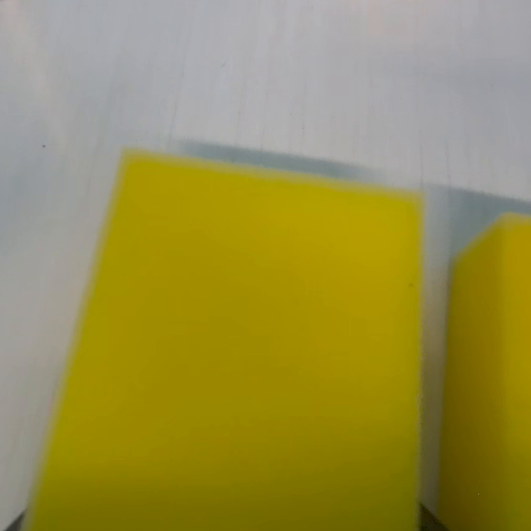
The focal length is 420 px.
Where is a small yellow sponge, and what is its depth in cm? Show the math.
Position in the image: (225, 383)
Endpoints: (65, 377), (418, 435)
Size in pixels = sqrt((418 - 65)^2 + (435 - 377)^2) = 358 px
Actual size ≈ 6.7 cm
Distance = focal length * actual size / size in pixels = 420 * 6.7 / 358 = 7.9 cm
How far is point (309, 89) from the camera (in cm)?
14.0
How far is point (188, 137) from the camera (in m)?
0.14
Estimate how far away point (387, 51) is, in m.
0.14
